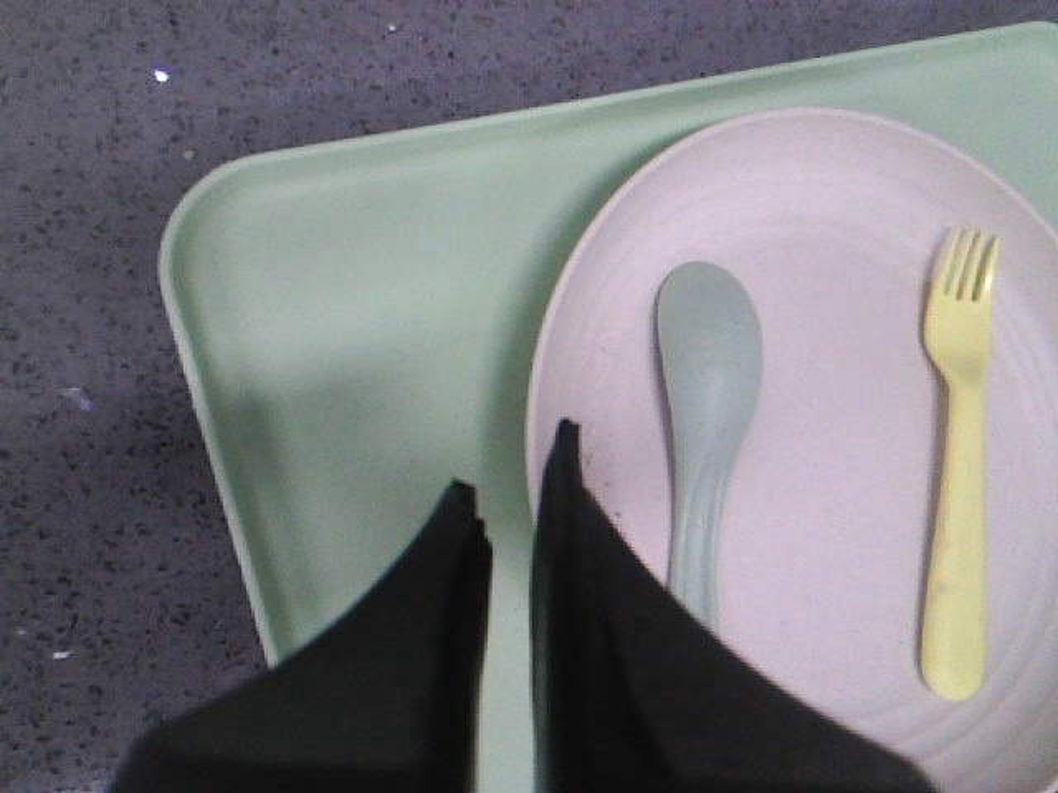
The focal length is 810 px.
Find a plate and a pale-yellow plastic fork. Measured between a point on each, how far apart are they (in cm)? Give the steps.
Plate: at (829, 207), depth ≈ 28.6 cm
Pale-yellow plastic fork: at (956, 331), depth ≈ 29.5 cm
Gap across the image ≈ 6.5 cm
Depth gap = 29.5 - 28.6 = 0.9 cm
Total distance = √(gap across the image² + depth gap²) = √(6.5² + 0.9²) = 6.6 cm
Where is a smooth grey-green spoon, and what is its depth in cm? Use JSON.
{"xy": [711, 342], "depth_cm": 25.0}
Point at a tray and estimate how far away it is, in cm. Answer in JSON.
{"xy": [357, 284], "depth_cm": 24.0}
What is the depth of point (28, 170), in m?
0.222
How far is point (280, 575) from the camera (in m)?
0.218
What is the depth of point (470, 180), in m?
0.255
